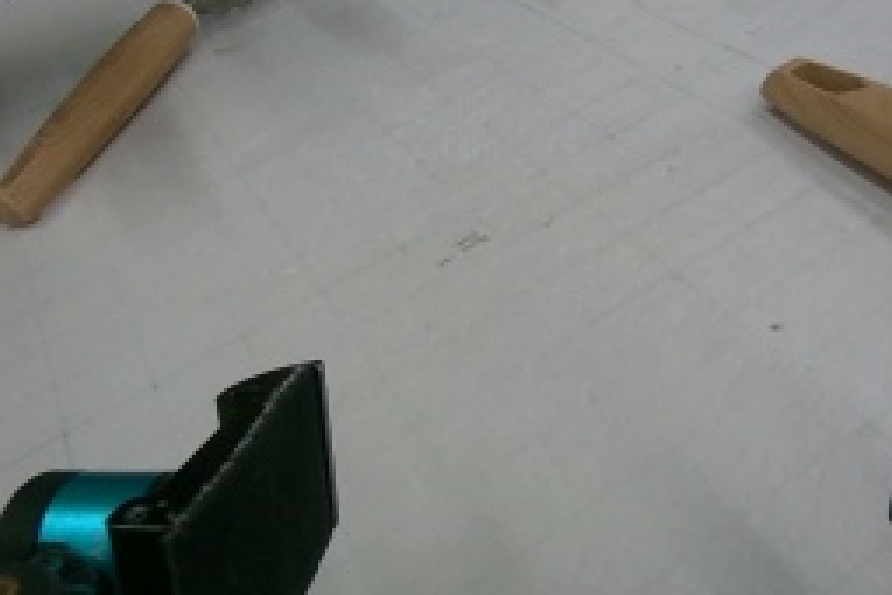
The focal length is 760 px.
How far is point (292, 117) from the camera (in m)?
0.268
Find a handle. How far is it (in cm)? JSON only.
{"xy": [124, 75], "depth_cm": 28.4}
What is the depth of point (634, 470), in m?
0.151
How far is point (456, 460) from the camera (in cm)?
16.0
